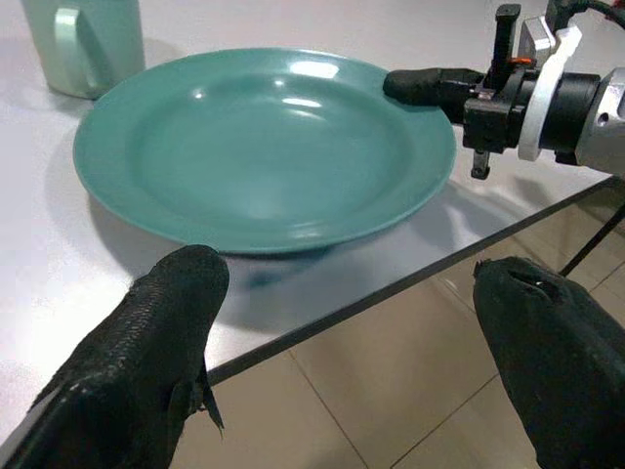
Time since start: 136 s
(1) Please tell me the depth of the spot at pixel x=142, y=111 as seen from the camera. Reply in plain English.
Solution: Relative to the camera, the spot at pixel x=142, y=111 sits at a depth of 25.4 cm.
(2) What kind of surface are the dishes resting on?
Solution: A white tabletop
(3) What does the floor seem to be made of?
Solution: Beige tiles
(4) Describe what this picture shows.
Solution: A green plate and a pale green mug sit on a white table, with dark gripper fingers in the foreground and another gripper touching the plate's far right edge.
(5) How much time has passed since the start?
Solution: 136 seconds
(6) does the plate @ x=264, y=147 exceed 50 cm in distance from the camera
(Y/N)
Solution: N
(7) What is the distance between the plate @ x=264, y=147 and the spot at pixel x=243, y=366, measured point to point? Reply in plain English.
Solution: The distance of the plate @ x=264, y=147 from the spot at pixel x=243, y=366 is about 14.7 cm.
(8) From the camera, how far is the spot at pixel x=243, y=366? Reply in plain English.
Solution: The picture puts the spot at pixel x=243, y=366 at a depth of 18.8 cm.
